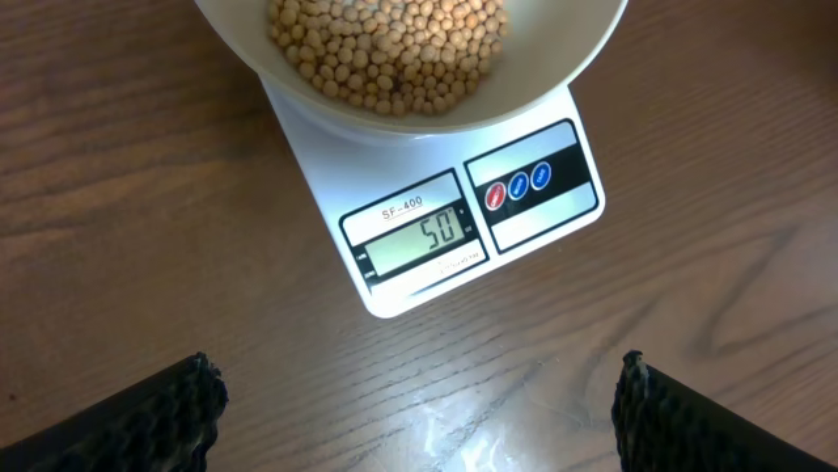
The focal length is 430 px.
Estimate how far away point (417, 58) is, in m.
0.201
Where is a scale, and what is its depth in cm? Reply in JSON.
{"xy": [447, 203], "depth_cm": 23.1}
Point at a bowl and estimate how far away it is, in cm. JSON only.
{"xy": [563, 28], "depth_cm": 17.9}
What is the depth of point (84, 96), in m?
0.223
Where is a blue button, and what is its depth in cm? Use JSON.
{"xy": [542, 172], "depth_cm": 23.9}
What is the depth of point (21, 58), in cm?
21.8
